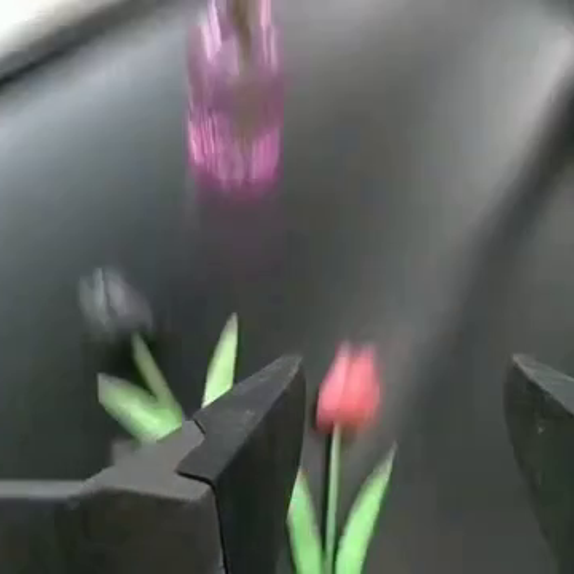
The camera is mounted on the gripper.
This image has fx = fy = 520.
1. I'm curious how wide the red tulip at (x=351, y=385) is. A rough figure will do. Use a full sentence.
From the image, the width of the red tulip at (x=351, y=385) is estimated at 35 millimetres.
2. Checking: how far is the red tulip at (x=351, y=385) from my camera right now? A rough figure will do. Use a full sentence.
Relative to the camera, the red tulip at (x=351, y=385) sits at a depth of 298 millimetres.
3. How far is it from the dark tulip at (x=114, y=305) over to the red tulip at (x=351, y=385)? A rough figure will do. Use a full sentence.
In the real scene, the dark tulip at (x=114, y=305) and the red tulip at (x=351, y=385) are separated by 139 millimetres, point to point.
